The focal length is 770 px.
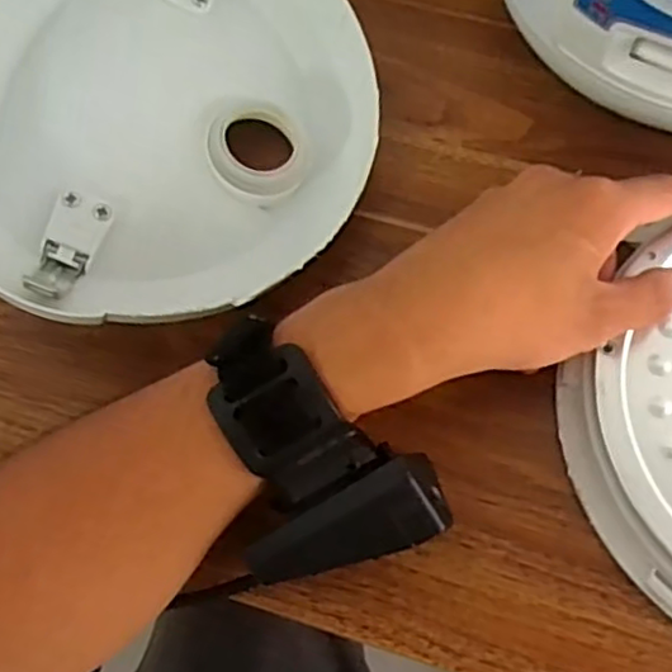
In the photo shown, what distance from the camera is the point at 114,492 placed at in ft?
0.816

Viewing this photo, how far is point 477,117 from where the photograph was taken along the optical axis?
373 mm

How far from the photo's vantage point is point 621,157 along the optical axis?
35.7 centimetres

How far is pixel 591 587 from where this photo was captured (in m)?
0.293

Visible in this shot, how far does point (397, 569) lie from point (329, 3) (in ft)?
0.840

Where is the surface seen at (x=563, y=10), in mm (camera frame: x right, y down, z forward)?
(94, -134, 314)

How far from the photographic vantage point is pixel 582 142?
1.182 ft

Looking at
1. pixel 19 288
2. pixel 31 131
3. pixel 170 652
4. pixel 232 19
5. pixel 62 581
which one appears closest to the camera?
pixel 62 581

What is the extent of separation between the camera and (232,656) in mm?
447

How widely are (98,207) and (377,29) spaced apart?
0.171 metres

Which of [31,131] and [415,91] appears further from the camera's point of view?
[415,91]

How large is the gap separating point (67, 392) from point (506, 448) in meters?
0.191

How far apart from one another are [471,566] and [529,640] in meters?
0.034

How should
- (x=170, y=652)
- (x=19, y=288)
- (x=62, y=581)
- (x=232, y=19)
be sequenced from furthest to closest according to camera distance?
(x=170, y=652), (x=232, y=19), (x=19, y=288), (x=62, y=581)

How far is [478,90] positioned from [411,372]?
0.190 meters

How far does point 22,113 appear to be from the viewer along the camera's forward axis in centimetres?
32.8

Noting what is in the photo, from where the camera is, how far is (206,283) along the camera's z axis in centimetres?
33.9

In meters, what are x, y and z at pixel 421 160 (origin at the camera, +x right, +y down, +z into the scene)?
(0.041, -0.083, 0.364)

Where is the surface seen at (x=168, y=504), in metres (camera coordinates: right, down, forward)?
(-0.055, 0.055, 0.252)

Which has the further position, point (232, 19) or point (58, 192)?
point (232, 19)

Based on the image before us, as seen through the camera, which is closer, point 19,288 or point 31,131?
point 19,288

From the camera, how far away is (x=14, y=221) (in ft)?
1.026

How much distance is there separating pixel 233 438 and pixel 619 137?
0.778 feet
